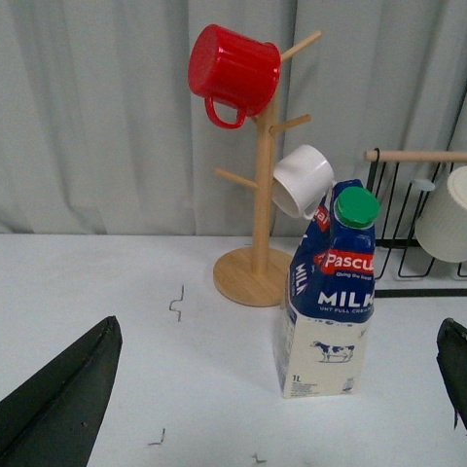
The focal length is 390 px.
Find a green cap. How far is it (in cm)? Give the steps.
Position in the image: (356, 206)
Edge pixels: (341, 192), (371, 222)
Size in the image = √((371 − 341)² + (222 − 192)²) = 42 px
Real size ≈ 3.1 cm
Distance from the camera = focal length × real size / size in the image = 390 × 3.1 / 42 = 28.8 cm
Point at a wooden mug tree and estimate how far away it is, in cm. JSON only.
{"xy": [248, 274], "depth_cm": 53.3}
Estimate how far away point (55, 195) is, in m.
0.581
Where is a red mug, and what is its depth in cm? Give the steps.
Position in the image: (233, 67)
Edge pixels: (216, 124), (245, 36)
Size in the image = √((245 − 216)² + (124 − 36)²) = 93 px
Real size ≈ 8.5 cm
Distance from the camera = focal length × real size / size in the image = 390 × 8.5 / 93 = 35.6 cm
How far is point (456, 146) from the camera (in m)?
0.554
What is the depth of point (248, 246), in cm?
61.8
